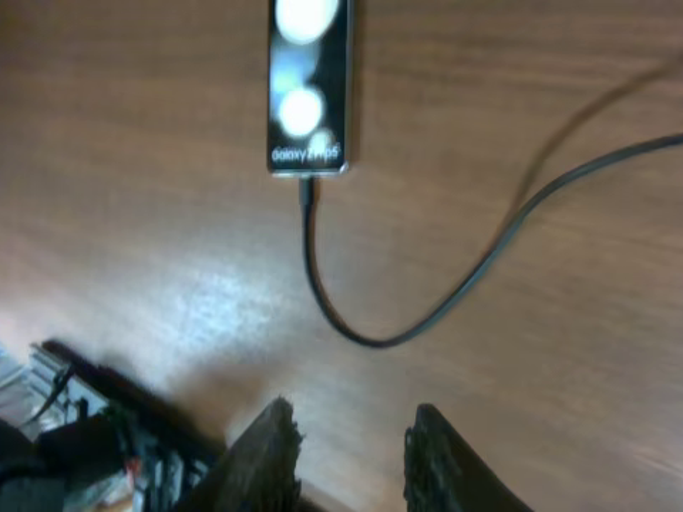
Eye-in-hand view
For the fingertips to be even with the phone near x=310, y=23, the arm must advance 0.29 m.
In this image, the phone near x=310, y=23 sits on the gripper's left.
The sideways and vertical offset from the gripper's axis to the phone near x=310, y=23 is 0.03 m left and 0.08 m up.
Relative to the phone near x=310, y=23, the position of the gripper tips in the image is lower.
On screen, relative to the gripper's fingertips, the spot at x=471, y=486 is lower.
